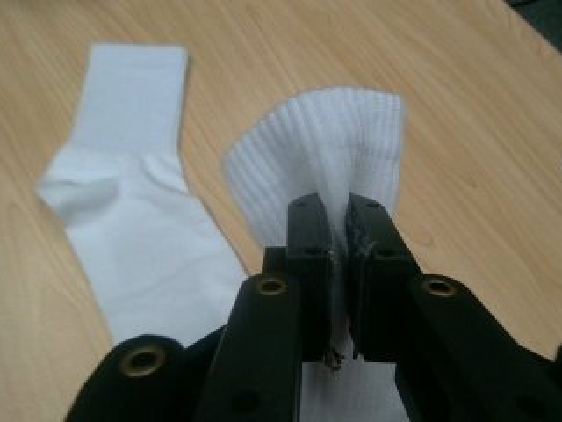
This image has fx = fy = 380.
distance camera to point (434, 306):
65 millimeters
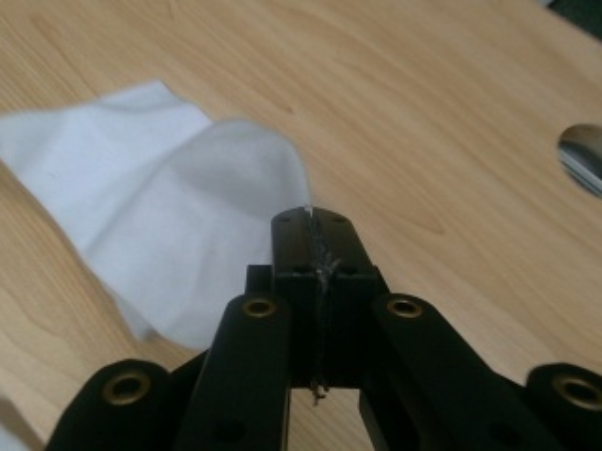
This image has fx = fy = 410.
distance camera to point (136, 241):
167 millimeters
